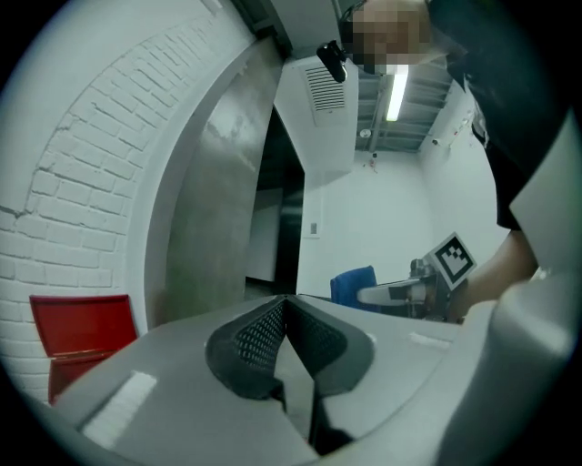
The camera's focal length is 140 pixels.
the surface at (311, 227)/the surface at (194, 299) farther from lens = surface at (311, 227)
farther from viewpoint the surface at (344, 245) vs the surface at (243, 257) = surface at (344, 245)
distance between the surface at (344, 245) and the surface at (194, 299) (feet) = 8.0
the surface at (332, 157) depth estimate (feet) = 7.2
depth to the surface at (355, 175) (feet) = 8.3
